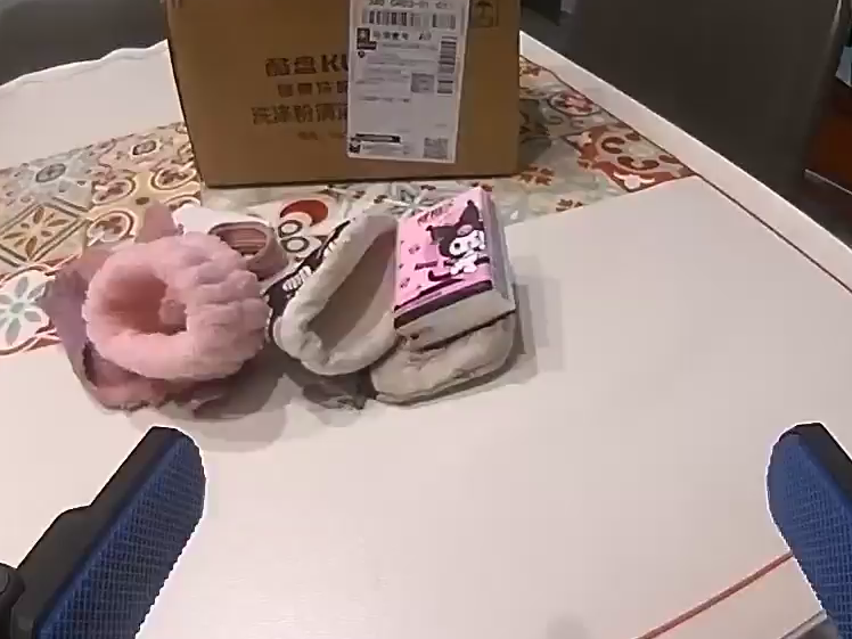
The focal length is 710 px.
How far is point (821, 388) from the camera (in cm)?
31.2
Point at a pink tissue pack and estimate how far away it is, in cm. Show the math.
Location: (451, 247)
Edges: (395, 285), (503, 249)
Size in pixels = sqrt((503 - 395)^2 + (285 - 249)^2) = 114 px
Real size ≈ 5.4 cm
Distance = focal length * real size / size in pixels = 710 * 5.4 / 114 = 33.6 cm
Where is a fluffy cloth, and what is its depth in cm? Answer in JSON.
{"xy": [173, 309], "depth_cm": 29.7}
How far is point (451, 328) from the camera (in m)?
0.322
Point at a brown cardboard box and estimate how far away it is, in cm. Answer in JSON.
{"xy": [261, 47], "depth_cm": 42.3}
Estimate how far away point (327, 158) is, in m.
0.473
